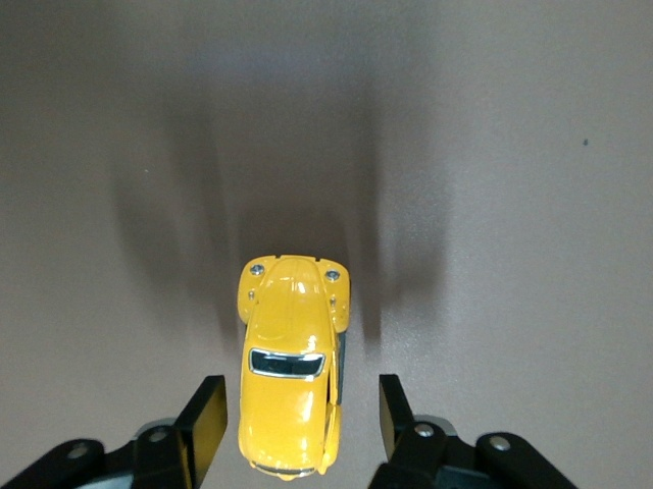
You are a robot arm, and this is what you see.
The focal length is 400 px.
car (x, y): (x=290, y=367)
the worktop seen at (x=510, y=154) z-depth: 157 millimetres
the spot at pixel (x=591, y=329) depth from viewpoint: 170 millimetres
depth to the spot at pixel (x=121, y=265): 175 millimetres
